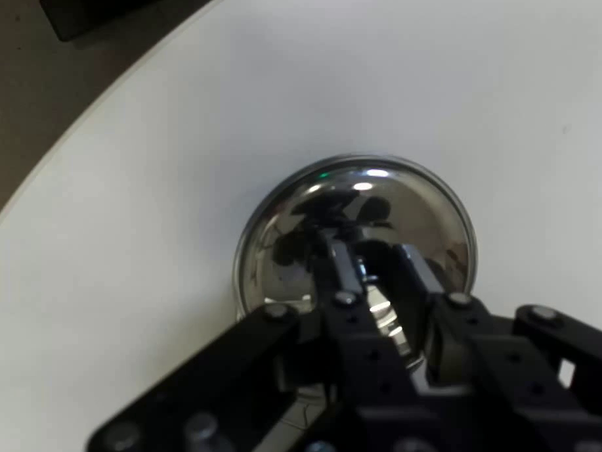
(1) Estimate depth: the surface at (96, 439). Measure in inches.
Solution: 3.1 inches
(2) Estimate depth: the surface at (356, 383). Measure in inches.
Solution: 3.6 inches
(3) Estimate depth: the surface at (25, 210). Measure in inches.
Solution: 8.7 inches
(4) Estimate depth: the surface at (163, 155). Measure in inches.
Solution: 8.9 inches
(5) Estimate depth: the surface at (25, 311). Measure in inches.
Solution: 9.3 inches
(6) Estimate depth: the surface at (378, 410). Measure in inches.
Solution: 3.2 inches
